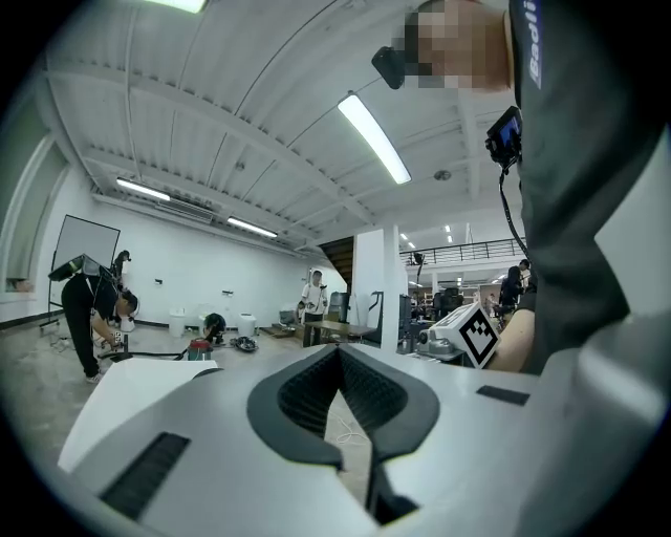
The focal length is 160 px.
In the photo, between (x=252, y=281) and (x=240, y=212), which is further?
(x=252, y=281)

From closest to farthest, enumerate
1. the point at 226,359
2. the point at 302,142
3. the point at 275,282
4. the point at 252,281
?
the point at 302,142, the point at 226,359, the point at 252,281, the point at 275,282

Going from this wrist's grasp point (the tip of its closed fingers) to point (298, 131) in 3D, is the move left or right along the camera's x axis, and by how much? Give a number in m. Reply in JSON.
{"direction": "left", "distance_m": 0.441}

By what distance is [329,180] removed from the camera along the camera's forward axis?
224.7 centimetres

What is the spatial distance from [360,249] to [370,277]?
2.343 feet

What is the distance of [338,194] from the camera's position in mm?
2396

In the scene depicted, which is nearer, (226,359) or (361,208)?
(226,359)

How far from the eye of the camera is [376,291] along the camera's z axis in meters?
3.67

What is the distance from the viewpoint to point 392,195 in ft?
8.25

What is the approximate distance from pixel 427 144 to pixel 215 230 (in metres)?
4.64

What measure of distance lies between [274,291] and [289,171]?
3776 millimetres

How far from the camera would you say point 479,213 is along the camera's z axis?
1962 millimetres

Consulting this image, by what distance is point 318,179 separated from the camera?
6.799ft

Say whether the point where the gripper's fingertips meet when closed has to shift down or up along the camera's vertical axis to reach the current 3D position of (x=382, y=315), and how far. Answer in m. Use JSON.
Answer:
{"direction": "down", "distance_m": 0.934}

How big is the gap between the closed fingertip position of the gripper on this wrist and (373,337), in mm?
3339

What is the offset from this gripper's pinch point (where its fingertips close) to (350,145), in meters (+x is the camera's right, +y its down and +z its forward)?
(0.169, -1.538, 1.524)

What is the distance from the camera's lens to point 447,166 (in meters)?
1.58

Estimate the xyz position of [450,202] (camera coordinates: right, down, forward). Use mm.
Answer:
(1914, -1089, 2213)

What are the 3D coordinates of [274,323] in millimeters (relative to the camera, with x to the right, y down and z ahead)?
(-1995, 1804, 4764)

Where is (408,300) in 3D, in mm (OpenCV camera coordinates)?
(1837, 835, 3781)

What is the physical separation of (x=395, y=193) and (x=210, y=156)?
9.755 feet

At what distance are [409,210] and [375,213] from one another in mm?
702

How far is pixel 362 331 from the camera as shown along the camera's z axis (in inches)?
96.49

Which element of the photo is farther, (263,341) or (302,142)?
(263,341)

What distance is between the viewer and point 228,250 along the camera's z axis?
3.92 m

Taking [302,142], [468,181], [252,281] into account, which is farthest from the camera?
[252,281]

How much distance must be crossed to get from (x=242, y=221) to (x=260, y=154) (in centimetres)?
169.5
